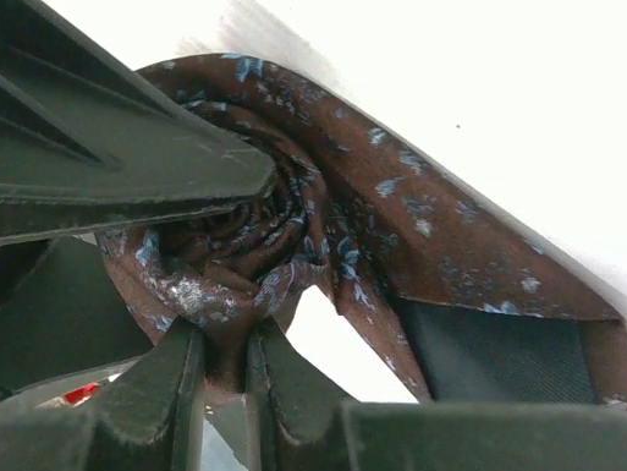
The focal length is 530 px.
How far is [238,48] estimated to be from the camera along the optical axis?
0.149 m

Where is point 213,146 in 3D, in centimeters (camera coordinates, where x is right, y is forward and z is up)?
(-2.3, 12.0, 2.0)

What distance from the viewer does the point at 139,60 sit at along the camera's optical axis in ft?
0.647

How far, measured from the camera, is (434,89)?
0.111 meters

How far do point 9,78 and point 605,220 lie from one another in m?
0.128

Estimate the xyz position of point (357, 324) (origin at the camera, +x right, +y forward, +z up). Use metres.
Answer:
(0.013, 0.161, -0.027)

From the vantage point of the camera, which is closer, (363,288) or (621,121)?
(621,121)

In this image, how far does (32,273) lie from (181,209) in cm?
9.7

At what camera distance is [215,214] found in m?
0.128

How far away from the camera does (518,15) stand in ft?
0.301

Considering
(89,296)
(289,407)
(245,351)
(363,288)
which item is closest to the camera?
(289,407)

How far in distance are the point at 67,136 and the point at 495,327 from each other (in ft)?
0.330

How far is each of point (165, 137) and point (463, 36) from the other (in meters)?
0.064

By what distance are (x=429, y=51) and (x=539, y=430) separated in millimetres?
87

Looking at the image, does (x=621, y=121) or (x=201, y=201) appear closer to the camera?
(x=621, y=121)

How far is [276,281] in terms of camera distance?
124mm

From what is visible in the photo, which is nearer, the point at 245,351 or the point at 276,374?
the point at 276,374

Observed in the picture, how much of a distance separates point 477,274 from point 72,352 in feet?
0.407

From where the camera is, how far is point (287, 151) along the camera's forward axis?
13.4 centimetres

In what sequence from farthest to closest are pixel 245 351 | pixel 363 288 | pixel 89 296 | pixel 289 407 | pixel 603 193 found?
pixel 89 296 → pixel 363 288 → pixel 245 351 → pixel 603 193 → pixel 289 407

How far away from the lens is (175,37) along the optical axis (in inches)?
6.71

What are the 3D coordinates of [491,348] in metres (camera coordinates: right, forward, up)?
(0.039, 0.124, -0.025)

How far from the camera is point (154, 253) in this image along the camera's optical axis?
121 millimetres
